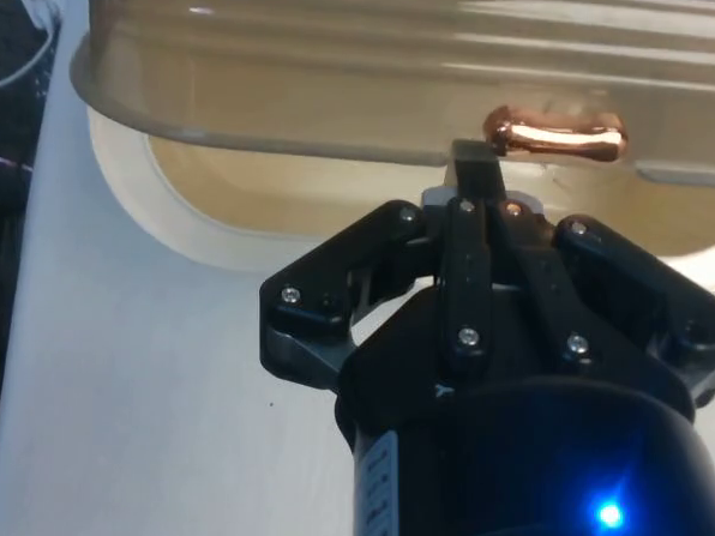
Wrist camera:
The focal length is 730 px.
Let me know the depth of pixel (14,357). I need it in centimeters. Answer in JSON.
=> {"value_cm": 50.4}
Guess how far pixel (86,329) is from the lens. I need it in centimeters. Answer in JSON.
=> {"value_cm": 50.0}
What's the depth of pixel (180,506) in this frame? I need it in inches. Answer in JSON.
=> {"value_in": 20.6}
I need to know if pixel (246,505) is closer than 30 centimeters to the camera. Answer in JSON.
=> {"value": false}
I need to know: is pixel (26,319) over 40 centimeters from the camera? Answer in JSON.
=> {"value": true}
